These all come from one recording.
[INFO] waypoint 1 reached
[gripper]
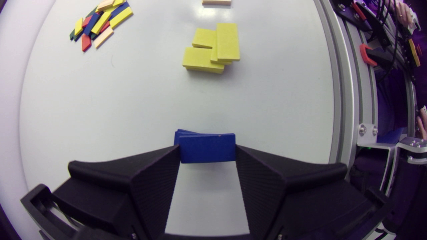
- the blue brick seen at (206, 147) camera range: 5.5 inches
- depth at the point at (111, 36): 7.2 inches
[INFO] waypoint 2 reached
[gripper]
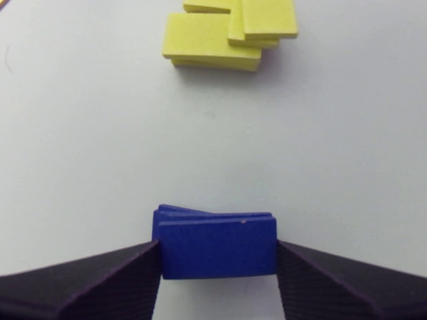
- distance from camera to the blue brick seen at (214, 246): 5.5 inches
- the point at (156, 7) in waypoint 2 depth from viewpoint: 6.1 inches
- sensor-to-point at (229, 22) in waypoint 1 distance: 6.8 inches
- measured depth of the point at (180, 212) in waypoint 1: 6.1 inches
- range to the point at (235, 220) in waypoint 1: 5.9 inches
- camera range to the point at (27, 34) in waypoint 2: 6.5 inches
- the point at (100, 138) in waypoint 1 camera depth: 6.7 inches
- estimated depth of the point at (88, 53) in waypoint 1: 7.3 inches
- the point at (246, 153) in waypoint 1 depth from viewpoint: 4.1 inches
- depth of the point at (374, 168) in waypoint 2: 5.4 inches
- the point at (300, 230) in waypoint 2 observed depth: 5.5 inches
